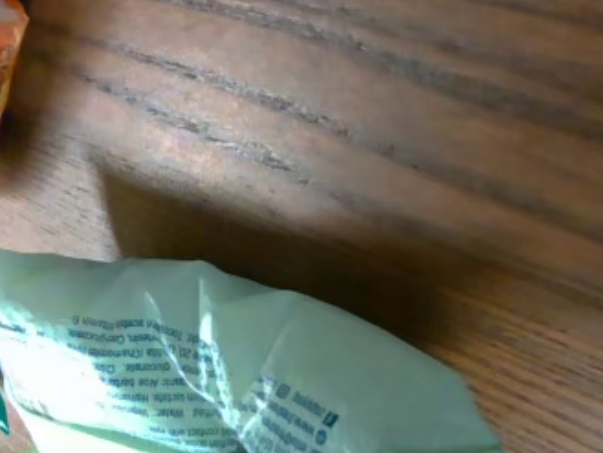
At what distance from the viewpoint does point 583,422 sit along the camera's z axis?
8.3 cm

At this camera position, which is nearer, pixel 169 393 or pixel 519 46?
pixel 519 46

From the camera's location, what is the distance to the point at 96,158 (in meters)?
0.122

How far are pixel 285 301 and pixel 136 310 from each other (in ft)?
0.089

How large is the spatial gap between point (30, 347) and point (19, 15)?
0.059m

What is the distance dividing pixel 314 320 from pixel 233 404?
0.65 inches

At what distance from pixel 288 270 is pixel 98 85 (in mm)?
49

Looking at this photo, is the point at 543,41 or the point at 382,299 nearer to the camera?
the point at 543,41

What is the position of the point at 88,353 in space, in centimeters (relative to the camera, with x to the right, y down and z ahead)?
(-3.7, 2.2, 10.2)

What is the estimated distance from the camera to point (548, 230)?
72 mm

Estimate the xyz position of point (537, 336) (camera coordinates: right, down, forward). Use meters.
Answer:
(0.033, 0.015, 0.080)

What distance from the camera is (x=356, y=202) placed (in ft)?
0.289

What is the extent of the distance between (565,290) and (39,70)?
10.4cm

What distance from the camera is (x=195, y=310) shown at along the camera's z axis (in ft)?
0.310

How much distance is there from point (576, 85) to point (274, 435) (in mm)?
56

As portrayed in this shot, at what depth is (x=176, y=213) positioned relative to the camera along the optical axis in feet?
0.378

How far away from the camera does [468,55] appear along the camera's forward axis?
0.069m

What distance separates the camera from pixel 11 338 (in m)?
0.111

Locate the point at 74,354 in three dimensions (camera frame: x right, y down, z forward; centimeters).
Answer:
(-4.0, 2.3, 10.4)

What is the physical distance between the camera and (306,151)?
0.089 meters
